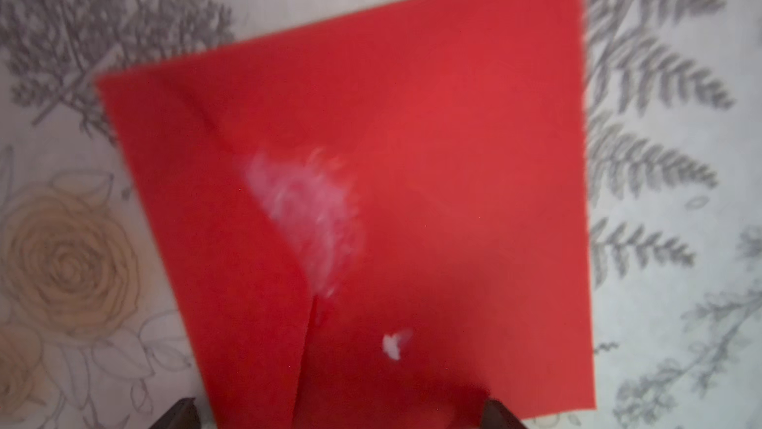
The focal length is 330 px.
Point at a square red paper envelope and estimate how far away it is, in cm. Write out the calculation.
Location: (356, 158)
Opposite edges: (172, 285), (584, 182)
Apparent size = √((584 - 172)² + (285 - 182)²) = 425 px
Actual size ≈ 10.6 cm
Distance from the camera = focal length · actual size / apparent size = 330 · 10.6 / 425 = 8.2 cm
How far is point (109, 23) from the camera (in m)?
0.072
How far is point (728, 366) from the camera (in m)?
0.092
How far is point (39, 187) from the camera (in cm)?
8.0
